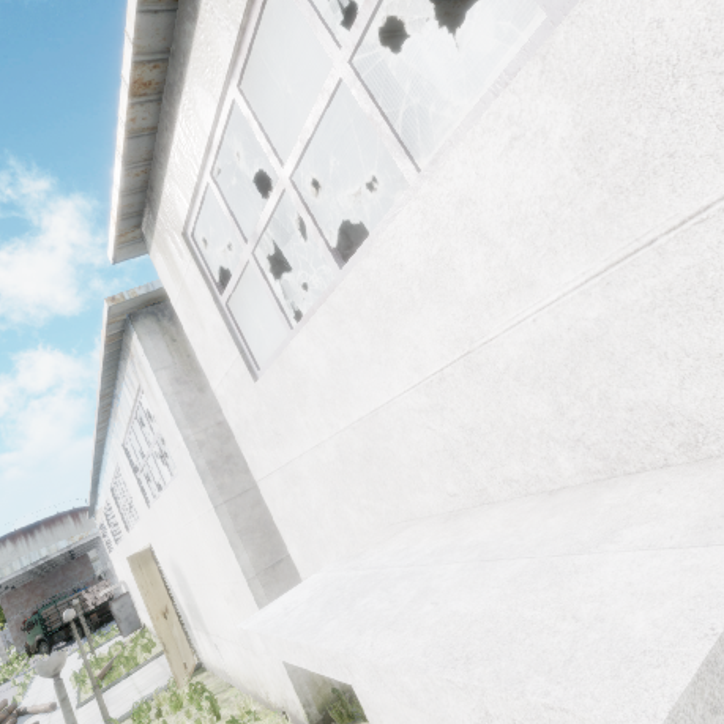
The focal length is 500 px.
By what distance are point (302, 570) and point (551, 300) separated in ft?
16.7

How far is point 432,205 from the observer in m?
2.95

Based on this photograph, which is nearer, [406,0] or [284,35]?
[284,35]

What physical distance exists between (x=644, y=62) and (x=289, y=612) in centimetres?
339

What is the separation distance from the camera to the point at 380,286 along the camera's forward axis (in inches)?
139

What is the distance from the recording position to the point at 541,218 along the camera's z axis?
2.50 m

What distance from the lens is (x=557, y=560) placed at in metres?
2.06

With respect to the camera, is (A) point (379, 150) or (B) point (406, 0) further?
(A) point (379, 150)

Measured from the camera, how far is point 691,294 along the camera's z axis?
84.8 inches

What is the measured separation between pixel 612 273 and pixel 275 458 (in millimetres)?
4455

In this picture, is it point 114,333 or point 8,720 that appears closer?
point 114,333

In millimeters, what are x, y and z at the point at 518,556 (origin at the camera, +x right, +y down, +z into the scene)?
(656, 830, 2302)

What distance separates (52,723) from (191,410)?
1736 cm

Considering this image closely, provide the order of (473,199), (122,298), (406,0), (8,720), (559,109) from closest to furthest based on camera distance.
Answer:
(559,109) < (473,199) < (406,0) < (122,298) < (8,720)

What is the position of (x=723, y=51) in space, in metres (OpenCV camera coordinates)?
(1.22, -1.06, 1.82)

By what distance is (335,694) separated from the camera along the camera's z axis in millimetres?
8381

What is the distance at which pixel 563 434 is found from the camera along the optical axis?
2833 mm

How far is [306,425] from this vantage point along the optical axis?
16.6 feet

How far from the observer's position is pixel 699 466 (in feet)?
7.53

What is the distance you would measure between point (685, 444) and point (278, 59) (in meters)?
5.73

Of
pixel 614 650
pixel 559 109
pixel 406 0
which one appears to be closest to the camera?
pixel 614 650

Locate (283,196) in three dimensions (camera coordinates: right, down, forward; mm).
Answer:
(-694, -1430, 4230)

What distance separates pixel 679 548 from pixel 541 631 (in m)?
0.51
